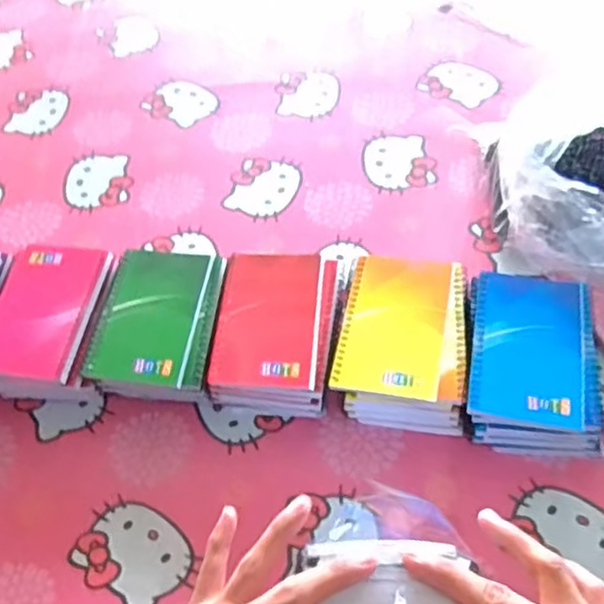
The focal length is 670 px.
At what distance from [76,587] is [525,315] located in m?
0.403

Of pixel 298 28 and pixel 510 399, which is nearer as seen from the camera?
pixel 510 399

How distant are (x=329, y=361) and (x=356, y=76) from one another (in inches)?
15.97

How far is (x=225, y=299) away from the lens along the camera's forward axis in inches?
22.25

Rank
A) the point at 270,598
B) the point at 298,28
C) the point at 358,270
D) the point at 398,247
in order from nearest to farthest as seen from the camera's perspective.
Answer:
the point at 270,598 < the point at 358,270 < the point at 398,247 < the point at 298,28

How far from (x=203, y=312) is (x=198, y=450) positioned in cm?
11.4

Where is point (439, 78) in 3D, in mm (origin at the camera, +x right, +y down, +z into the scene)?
(157, -255, 791)

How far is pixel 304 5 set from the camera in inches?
35.10

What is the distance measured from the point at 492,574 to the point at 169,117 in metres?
0.580

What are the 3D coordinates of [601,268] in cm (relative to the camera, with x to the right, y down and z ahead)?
(25.0, -2.7, 57.2)

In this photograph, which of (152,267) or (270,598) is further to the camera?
(152,267)

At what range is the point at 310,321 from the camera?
554 millimetres

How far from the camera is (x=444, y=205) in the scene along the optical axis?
2.224ft

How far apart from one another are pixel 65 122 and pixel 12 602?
529 millimetres

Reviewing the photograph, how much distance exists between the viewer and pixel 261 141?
745 millimetres

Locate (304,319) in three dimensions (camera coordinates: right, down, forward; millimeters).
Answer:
(2, 14, 555)

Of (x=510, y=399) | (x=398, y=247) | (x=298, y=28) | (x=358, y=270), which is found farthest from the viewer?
(x=298, y=28)

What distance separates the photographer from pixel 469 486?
0.514 meters

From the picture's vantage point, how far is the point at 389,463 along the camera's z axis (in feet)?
1.732

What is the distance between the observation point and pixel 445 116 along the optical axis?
2.465 ft

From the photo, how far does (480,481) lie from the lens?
51.6cm

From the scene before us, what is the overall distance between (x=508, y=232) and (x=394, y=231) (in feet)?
0.349

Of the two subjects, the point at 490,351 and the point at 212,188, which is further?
the point at 212,188
